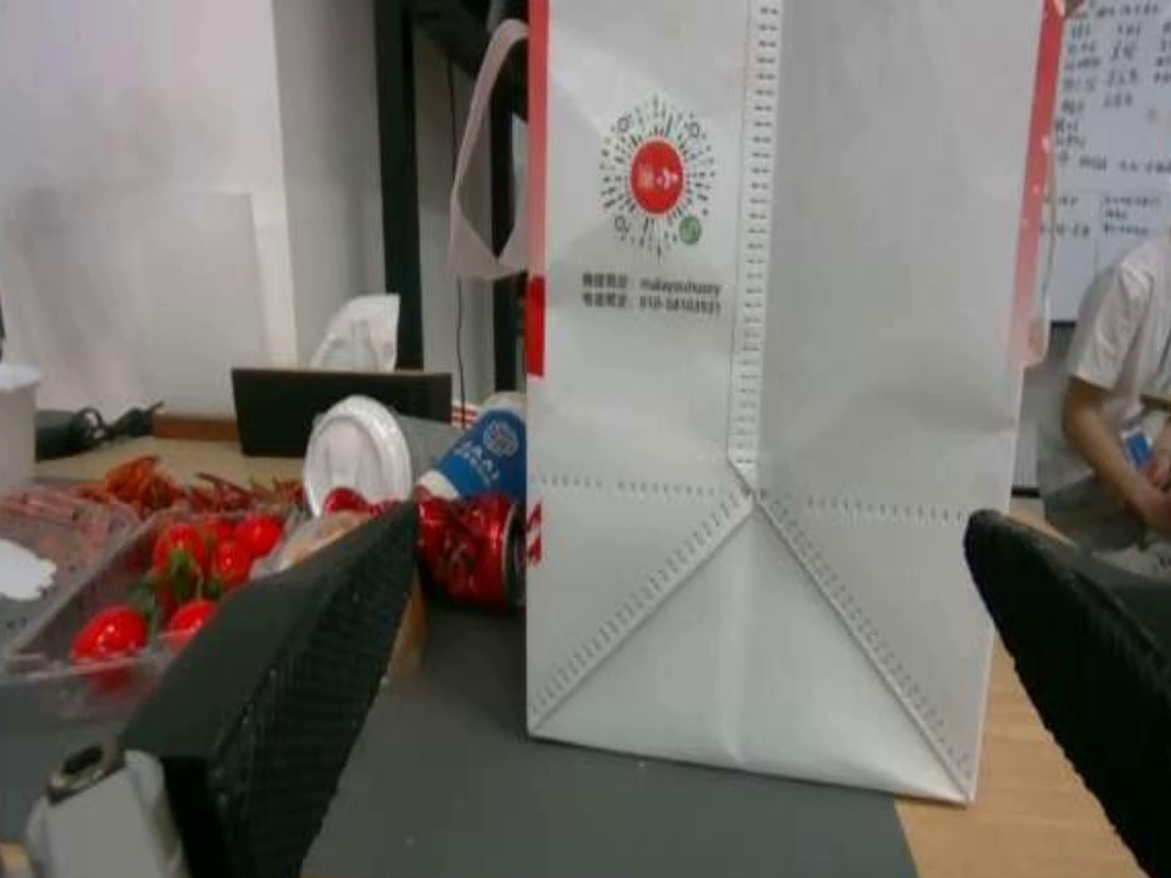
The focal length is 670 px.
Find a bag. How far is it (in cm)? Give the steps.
Location: (789, 193)
Opposite edges: (527, 354), (1018, 401)
Apparent span = sqrt((1018 - 527)^2 + (401 - 354)^2) = 493 px
Physical span ≈ 18.4 cm
Depth = focal length * physical span / apparent span = 670 * 18.4 / 493 = 25.0 cm
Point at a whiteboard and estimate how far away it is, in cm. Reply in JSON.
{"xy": [1145, 63], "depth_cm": 215.9}
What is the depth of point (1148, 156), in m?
2.221
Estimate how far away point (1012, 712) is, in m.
0.319
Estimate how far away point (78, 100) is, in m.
0.814
